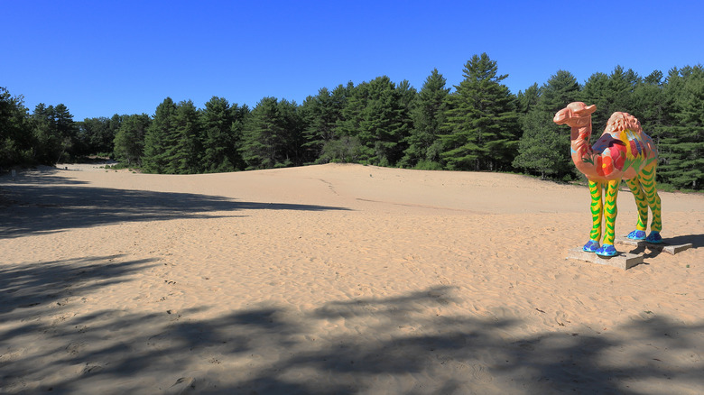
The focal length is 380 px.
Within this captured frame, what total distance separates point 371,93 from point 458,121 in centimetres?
1554

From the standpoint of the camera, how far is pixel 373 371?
145 inches

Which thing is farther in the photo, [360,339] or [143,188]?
[143,188]

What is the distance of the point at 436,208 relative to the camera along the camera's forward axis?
1959cm

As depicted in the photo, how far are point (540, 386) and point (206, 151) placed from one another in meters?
62.4

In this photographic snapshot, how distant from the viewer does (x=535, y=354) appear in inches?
161

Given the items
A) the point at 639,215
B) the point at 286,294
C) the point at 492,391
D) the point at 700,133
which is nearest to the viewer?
the point at 492,391

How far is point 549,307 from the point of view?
5.44m

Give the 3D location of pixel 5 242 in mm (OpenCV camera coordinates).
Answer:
(-9119, 1177, 10023)

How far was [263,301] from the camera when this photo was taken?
5.44 meters

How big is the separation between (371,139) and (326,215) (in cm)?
3886

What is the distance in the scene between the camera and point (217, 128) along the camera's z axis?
61.1m

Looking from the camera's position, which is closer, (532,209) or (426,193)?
(532,209)

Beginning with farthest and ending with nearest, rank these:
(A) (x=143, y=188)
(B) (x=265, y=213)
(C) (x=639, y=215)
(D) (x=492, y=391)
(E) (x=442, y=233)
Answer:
(A) (x=143, y=188) → (B) (x=265, y=213) → (E) (x=442, y=233) → (C) (x=639, y=215) → (D) (x=492, y=391)

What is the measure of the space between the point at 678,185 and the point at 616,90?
1346 centimetres

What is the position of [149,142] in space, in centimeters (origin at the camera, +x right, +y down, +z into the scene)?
(-3465, -949, 6506)

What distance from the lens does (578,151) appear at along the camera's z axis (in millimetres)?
6859

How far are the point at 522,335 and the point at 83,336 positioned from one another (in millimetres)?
5076

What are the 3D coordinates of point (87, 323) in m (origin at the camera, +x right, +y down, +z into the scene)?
(-3.24, 1.54, 4.65)

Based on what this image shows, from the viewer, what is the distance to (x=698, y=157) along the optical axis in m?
32.8

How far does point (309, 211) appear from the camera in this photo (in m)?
16.3

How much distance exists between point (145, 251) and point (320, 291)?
5.18m

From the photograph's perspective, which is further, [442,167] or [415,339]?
[442,167]
